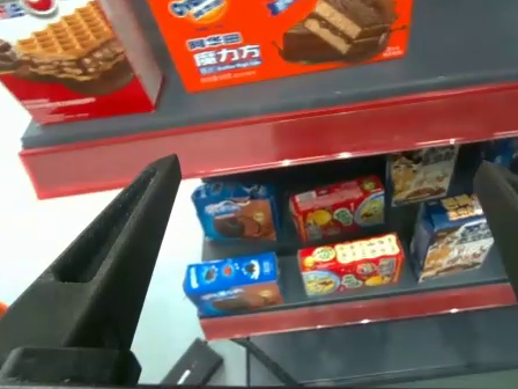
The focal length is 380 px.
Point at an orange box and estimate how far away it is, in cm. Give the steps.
Position in the image: (274, 28)
Edges: (163, 35), (407, 35)
Span in pixels = 407 - 163 = 244 px
Real span: about 14.2 cm
Distance from the camera = focal length * real span / span in pixels = 380 * 14.2 / 244 = 22.1 cm
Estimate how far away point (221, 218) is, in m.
0.580
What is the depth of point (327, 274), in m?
0.514
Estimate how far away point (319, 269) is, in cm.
50.0
